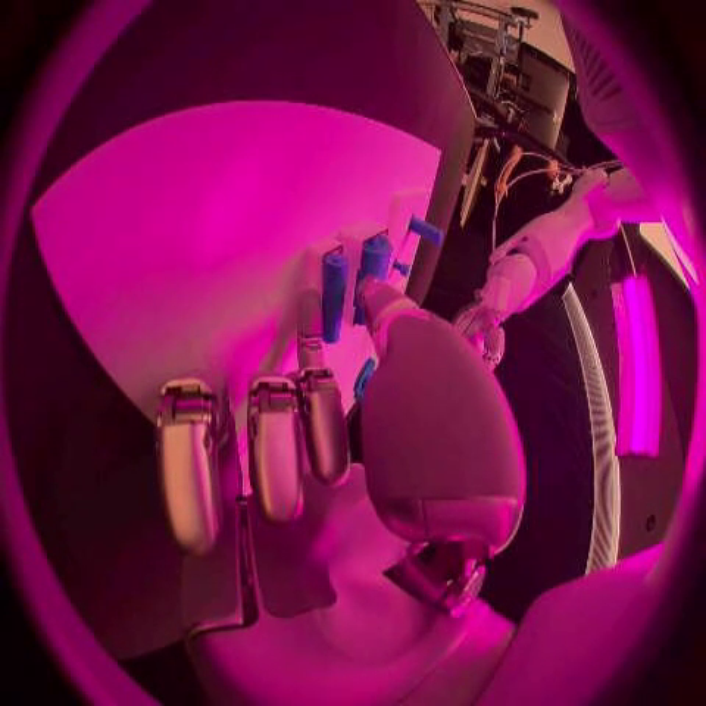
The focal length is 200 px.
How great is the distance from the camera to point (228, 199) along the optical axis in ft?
0.21

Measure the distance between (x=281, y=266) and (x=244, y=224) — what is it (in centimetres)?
3.2

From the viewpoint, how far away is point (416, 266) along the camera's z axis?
41.3 centimetres

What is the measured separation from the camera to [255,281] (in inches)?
3.65

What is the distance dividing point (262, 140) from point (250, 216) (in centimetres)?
2.8

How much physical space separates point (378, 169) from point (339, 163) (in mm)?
52

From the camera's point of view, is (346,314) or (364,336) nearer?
(346,314)

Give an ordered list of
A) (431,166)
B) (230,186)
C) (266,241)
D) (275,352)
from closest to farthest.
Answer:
(230,186) → (266,241) → (275,352) → (431,166)

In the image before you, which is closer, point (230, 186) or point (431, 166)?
point (230, 186)

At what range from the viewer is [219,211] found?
0.06m

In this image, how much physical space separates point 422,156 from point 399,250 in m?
0.10

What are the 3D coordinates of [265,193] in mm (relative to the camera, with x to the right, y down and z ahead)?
(-38, -58, 75)

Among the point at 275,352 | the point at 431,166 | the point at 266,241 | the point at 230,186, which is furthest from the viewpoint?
the point at 431,166

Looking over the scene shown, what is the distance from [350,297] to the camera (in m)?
0.16

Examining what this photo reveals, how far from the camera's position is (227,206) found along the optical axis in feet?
0.21

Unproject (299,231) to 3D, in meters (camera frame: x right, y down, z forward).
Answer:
(-0.027, -0.055, 0.103)

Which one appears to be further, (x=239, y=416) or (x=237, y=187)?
(x=239, y=416)

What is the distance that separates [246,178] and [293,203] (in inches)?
1.18

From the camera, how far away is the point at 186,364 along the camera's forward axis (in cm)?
7.5

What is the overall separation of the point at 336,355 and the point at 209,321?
0.15 meters

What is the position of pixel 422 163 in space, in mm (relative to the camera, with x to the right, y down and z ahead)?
(93, -187, 193)

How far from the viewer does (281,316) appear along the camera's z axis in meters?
0.12

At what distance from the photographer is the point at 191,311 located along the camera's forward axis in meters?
0.07
